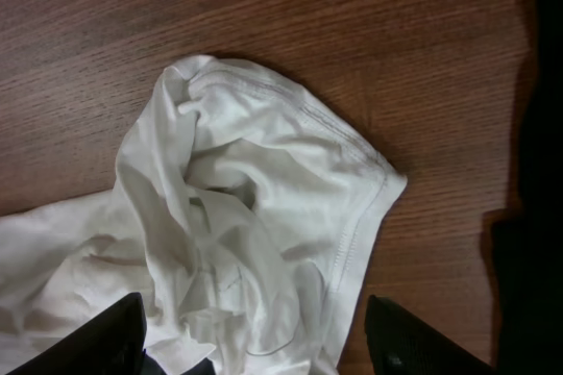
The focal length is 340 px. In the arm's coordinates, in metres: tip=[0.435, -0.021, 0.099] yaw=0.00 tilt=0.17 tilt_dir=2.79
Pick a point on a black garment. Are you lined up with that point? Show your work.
Black garment: pixel (544, 243)
Going straight down, the gripper lands at: (291, 189)
Offset right in the picture: about 0.134 m
Offset up in the picture: about -0.024 m
Picture right, in the arm's axes = (cos(yaw), sin(yaw)) = (cos(0.00), sin(0.00)) = (1.000, 0.000)
Picture up, in the arm's axes = (-sin(yaw), cos(yaw)) = (0.000, 1.000)
Move = offset right * picture right + offset up * picture up = 0.134 * (1.000, 0.000) + (-0.024) * (0.000, 1.000) = (0.134, -0.024) m
New position = tip + move = (0.435, -0.021) + (0.134, -0.024) = (0.569, -0.045) m
Distance to move = sqrt(0.134^2 + (-0.024)^2) = 0.136 m
Lined up (within 0.02 m)? 0.136 >= 0.02, so no
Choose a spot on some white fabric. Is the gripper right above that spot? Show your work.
White fabric: pixel (229, 229)
Going straight down, the gripper lands at: (291, 189)
Offset right in the picture: about -0.032 m
Offset up in the picture: about -0.021 m
Picture right, in the arm's axes = (cos(yaw), sin(yaw)) = (cos(0.00), sin(0.00)) = (1.000, 0.000)
Picture up, in the arm's axes = (-sin(yaw), cos(yaw)) = (0.000, 1.000)
Move = offset right * picture right + offset up * picture up = -0.032 * (1.000, 0.000) + (-0.021) * (0.000, 1.000) = (-0.032, -0.021) m
New position = tip + move = (0.435, -0.021) + (-0.032, -0.021) = (0.403, -0.042) m
Distance to move = sqrt((-0.032)^2 + (-0.021)^2) = 0.038 m
Lined up (within 0.02 m)? 0.038 >= 0.02, so no
